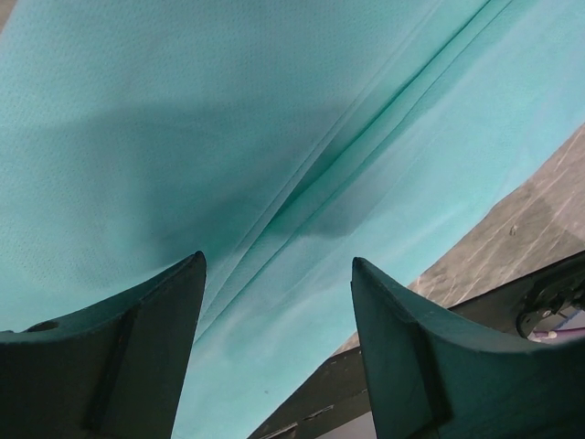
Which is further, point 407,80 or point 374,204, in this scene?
point 374,204

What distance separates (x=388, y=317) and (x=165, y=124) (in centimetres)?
9.7

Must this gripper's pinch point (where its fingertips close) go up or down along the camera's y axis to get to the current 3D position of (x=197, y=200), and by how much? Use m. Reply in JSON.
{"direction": "up", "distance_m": 0.026}

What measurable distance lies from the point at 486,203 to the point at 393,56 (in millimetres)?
116

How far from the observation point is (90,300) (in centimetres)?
15.4

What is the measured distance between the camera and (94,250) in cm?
14.1

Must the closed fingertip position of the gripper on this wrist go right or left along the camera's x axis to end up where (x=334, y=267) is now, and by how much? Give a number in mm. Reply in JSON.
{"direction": "right", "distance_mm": 30}

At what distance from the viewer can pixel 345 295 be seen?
226 millimetres

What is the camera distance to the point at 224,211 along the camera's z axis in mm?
154

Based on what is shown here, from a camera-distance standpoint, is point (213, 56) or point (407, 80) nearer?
point (213, 56)

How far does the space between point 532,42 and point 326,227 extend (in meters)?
0.13

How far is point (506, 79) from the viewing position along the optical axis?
0.17 metres

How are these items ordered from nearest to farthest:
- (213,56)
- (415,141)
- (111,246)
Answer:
(213,56) < (111,246) < (415,141)

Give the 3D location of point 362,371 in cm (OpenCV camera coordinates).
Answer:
(6.0, 12.6, 30.0)

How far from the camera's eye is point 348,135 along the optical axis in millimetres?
159

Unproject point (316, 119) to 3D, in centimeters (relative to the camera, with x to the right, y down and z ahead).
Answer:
(1.1, -4.2, 14.8)

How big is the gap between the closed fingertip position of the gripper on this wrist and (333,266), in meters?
0.06

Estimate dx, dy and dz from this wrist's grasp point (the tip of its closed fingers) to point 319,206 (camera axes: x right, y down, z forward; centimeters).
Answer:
(1.9, -2.5, 2.2)

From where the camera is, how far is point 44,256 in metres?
0.14

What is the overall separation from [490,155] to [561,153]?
3.42 inches

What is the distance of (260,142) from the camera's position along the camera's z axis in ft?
0.47

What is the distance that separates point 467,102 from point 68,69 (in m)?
0.17

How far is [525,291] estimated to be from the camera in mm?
348

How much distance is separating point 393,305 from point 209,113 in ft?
0.30

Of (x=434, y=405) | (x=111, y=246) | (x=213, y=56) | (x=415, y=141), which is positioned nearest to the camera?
(x=434, y=405)

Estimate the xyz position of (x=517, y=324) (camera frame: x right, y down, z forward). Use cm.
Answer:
(23.9, 10.8, 37.4)

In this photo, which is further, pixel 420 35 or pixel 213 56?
pixel 420 35
